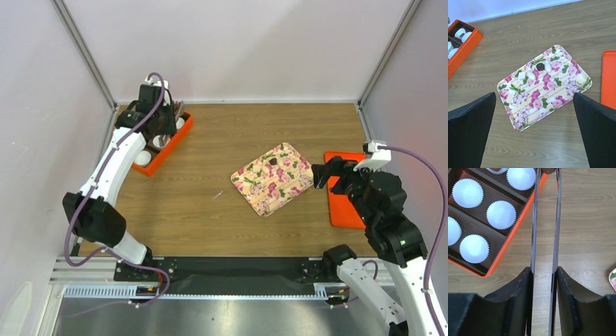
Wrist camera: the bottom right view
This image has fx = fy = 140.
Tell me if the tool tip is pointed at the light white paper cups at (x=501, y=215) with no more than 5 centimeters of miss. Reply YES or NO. NO
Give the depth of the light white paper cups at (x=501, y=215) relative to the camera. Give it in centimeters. 33.5 centimeters
